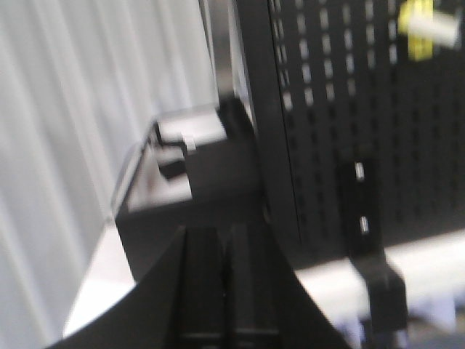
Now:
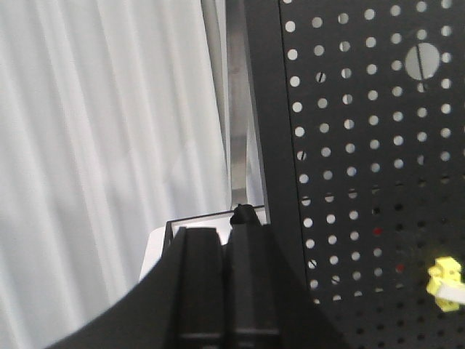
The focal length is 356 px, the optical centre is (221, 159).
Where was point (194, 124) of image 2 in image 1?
[179, 40]
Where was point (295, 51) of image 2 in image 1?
out of view
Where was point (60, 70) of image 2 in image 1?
out of view
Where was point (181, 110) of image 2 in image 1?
[164, 24]
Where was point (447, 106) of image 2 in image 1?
out of view
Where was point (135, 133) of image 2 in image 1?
[119, 52]
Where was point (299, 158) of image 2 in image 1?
out of view
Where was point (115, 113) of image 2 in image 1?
[97, 32]
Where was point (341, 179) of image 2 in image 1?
out of view
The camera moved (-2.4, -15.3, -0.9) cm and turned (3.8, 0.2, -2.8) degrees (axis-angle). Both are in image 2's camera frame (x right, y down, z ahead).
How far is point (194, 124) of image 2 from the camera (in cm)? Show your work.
Match in image 1: (179, 40)
Lens distortion: small
With the camera's turn undone = (179, 40) rotated by (-3.8, -0.2, 2.8) degrees = (184, 64)
Shift in y = 64 - 124 = -60 px
Pixels from centre = 64 - 159 = -95 px
Depth = (focal length * move down - pixels from centre * move ahead) / shift = (356 * (-15.3) - (-95) * (-0.9)) / (-60) = (-5446.8 - 85.5) / (-60) = -5532.3 / (-60) = 92.2 cm
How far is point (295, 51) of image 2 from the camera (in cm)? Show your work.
Match in image 1: out of view, so can't triangulate
Depth by eye ≈ 22.1 cm
